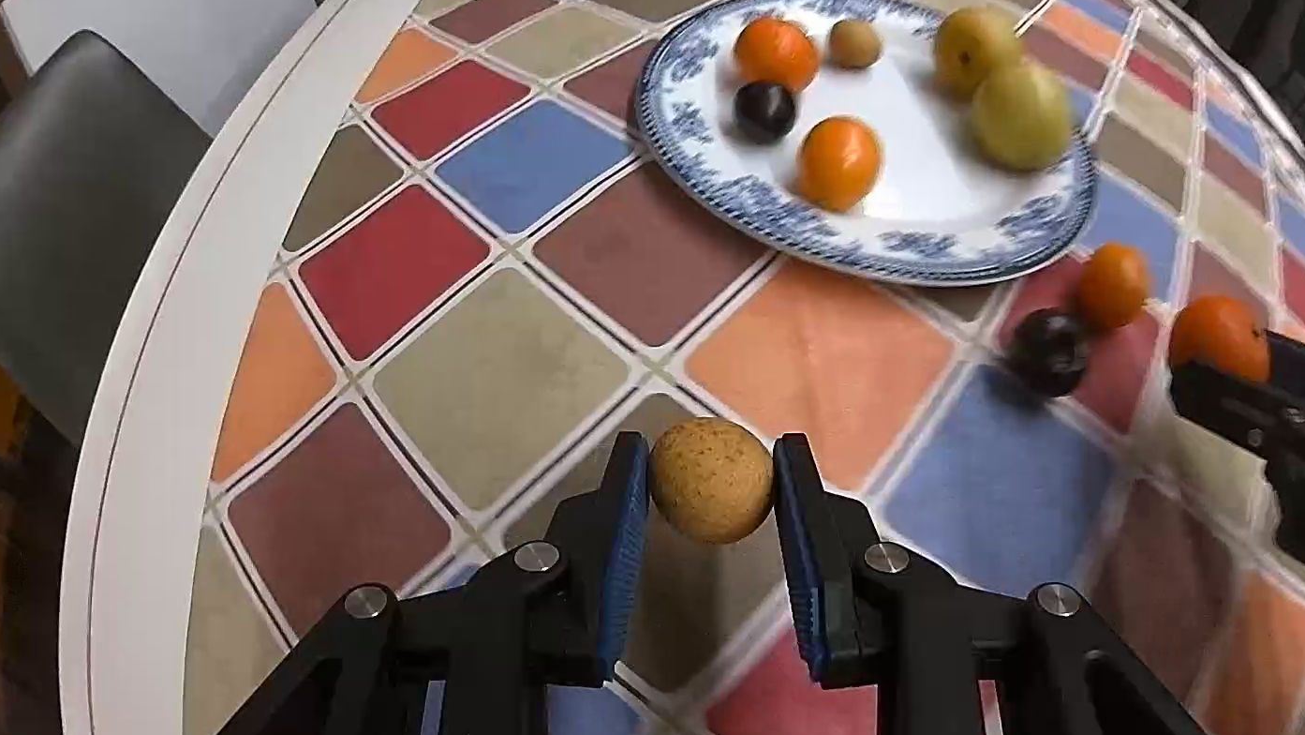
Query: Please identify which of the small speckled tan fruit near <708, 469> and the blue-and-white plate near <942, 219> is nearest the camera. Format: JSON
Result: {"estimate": "small speckled tan fruit"}
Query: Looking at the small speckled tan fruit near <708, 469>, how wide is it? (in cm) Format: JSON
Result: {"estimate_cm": 2.4}
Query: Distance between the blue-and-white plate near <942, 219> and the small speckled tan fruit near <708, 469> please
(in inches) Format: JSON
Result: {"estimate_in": 6.1}
